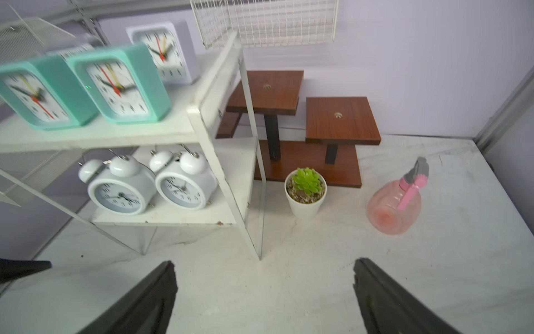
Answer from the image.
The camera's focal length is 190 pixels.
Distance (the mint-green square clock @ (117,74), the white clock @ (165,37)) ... 73 millimeters
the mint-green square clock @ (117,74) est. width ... 68 millimeters
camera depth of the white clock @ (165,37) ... 208 millimeters
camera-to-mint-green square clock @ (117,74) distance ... 167 millimeters
